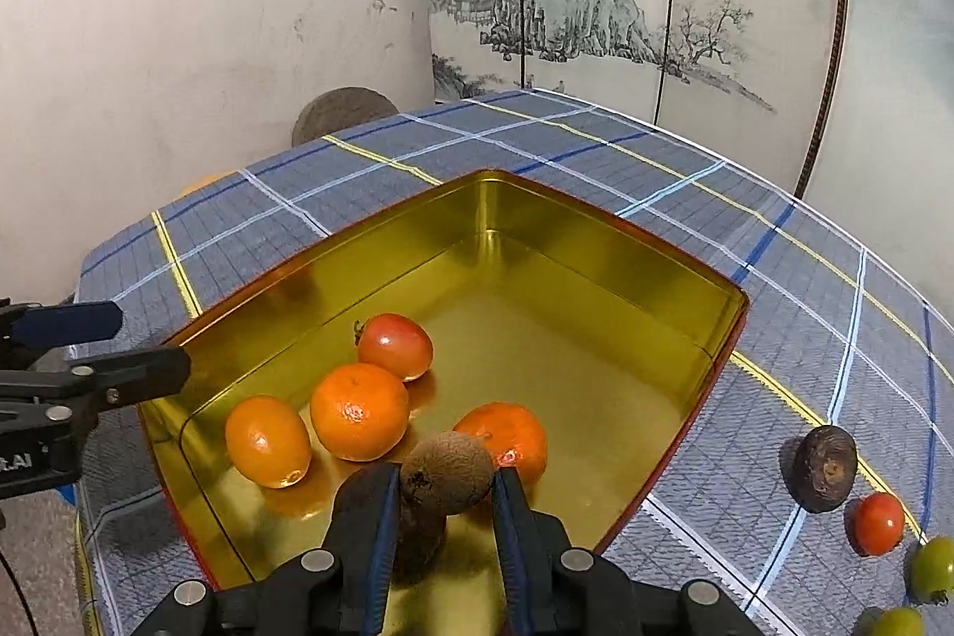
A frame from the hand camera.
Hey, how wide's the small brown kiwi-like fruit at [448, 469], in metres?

0.025 m.

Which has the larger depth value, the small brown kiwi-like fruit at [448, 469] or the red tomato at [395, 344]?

The red tomato.

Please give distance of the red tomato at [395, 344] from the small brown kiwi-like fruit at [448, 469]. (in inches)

3.3 in.

